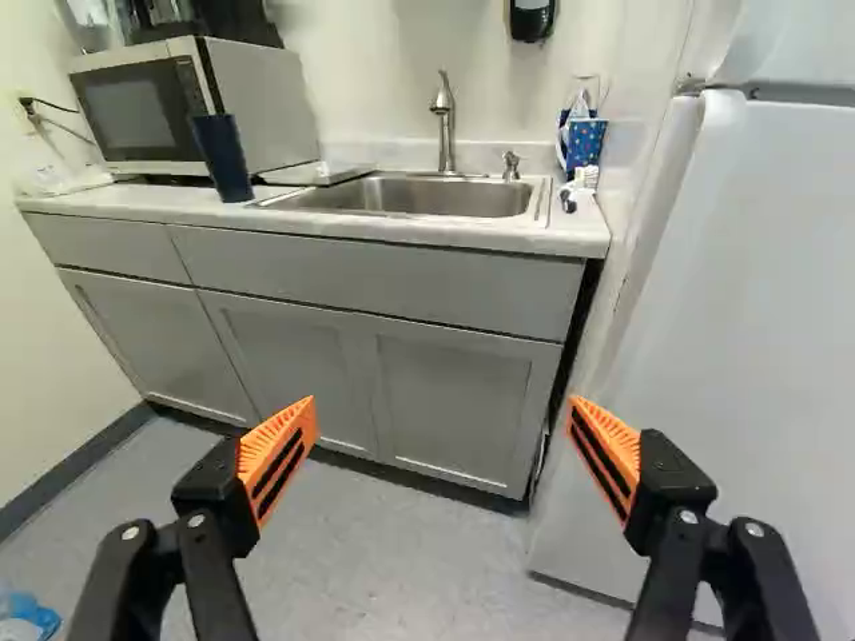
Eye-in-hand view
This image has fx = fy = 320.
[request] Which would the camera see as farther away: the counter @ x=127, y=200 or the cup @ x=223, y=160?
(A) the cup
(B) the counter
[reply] B
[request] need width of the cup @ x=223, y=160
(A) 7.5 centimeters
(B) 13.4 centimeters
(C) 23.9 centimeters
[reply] A
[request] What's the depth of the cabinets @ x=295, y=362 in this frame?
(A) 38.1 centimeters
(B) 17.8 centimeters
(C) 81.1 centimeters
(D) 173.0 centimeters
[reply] C
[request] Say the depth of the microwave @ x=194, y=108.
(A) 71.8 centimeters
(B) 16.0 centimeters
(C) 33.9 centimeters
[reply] A
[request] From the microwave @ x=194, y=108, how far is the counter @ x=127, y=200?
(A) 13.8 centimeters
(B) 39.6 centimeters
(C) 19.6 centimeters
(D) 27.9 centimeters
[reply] D
